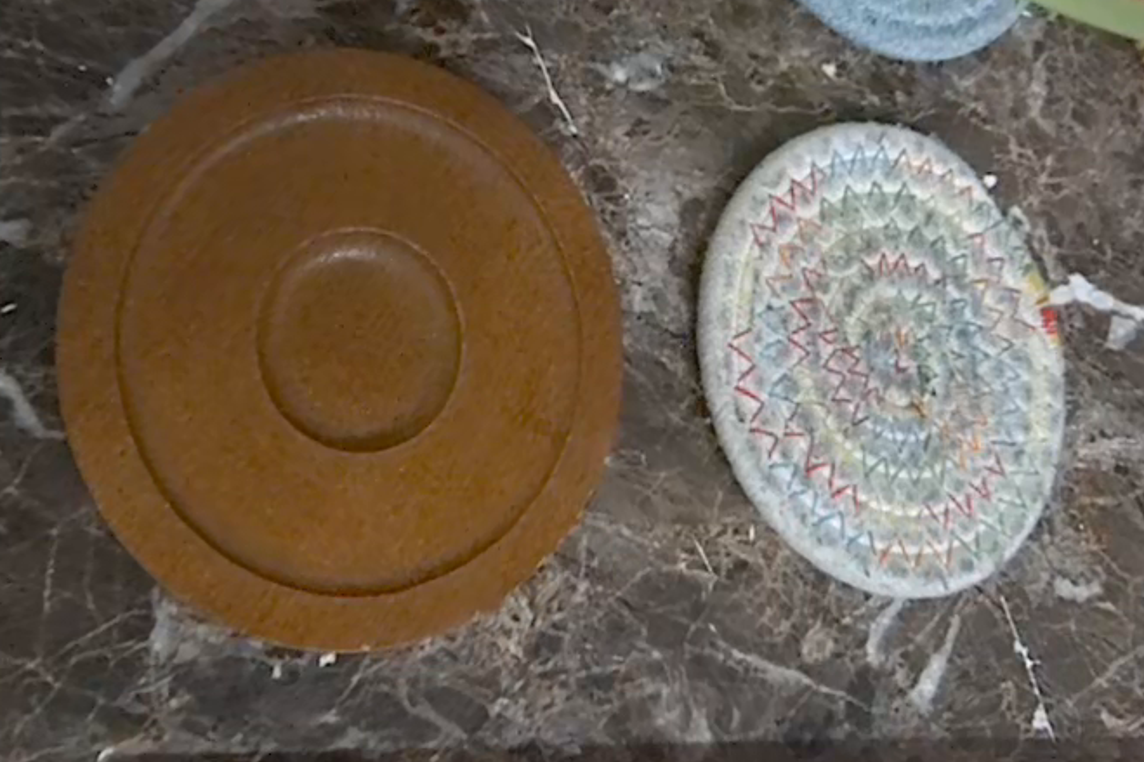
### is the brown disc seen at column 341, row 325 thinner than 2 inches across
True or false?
false

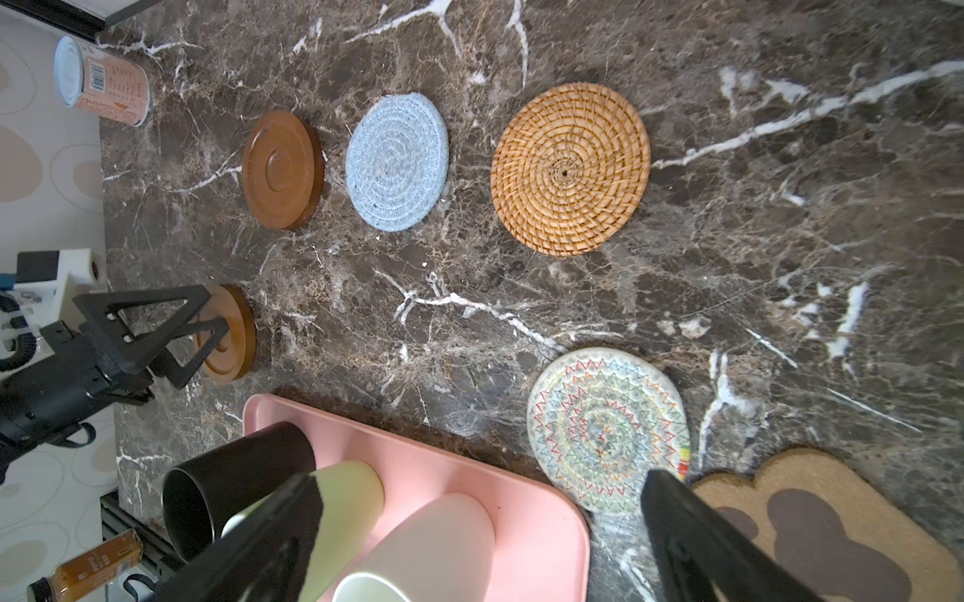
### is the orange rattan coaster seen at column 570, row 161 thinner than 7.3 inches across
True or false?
true

